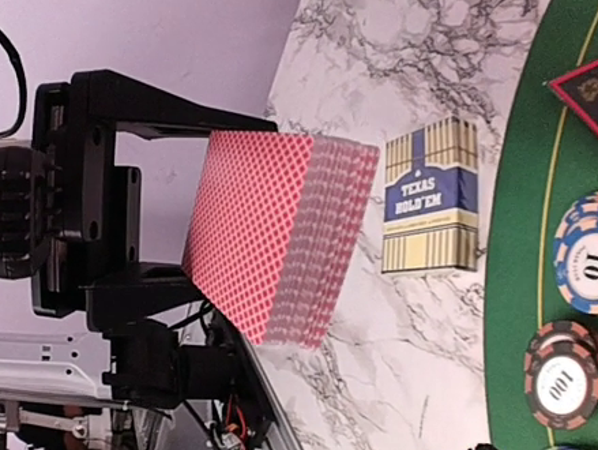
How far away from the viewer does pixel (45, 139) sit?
17.2 cm
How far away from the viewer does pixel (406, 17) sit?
34.6 cm
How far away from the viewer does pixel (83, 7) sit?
48.0 cm
